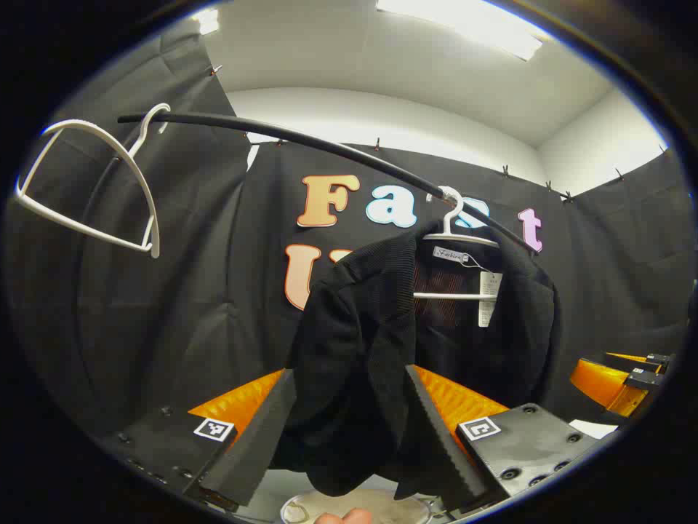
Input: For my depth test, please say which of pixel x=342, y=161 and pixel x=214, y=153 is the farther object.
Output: pixel x=342, y=161
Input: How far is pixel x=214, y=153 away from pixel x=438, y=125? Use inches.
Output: 66.9
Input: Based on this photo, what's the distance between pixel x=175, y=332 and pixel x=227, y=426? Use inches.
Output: 34.1
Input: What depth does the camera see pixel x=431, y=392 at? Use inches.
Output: 4.1
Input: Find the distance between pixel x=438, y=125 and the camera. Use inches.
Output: 60.3
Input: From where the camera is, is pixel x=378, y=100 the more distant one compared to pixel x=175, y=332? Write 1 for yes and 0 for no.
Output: 1
